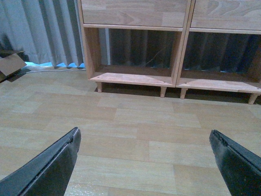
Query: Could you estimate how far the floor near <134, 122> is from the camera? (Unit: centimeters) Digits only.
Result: 92.7
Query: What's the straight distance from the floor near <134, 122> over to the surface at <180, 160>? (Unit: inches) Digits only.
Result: 12.7
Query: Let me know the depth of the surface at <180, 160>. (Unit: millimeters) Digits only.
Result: 711
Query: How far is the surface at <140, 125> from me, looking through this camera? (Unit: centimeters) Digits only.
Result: 90.7
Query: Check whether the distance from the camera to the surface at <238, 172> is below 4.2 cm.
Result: no
